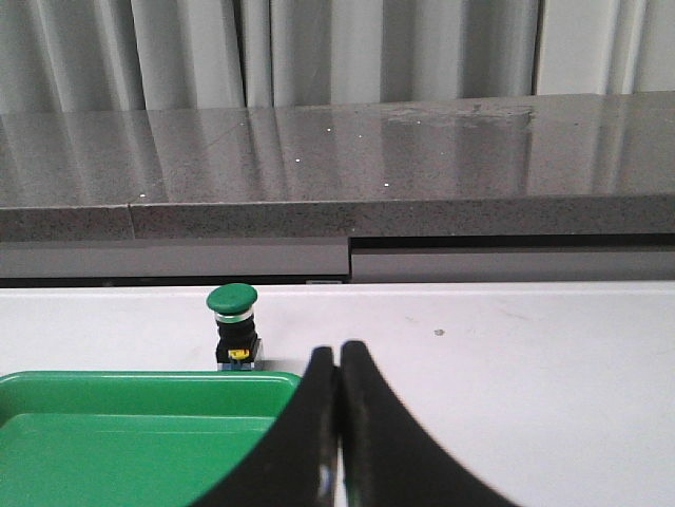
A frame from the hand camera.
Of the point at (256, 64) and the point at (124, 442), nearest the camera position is the point at (124, 442).
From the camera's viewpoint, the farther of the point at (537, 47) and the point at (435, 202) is the point at (537, 47).
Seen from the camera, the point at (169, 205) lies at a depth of 0.533 m.
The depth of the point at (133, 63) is 1.017 m.
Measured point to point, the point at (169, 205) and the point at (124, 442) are 0.244 m apart.
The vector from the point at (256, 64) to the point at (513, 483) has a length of 0.859 m.
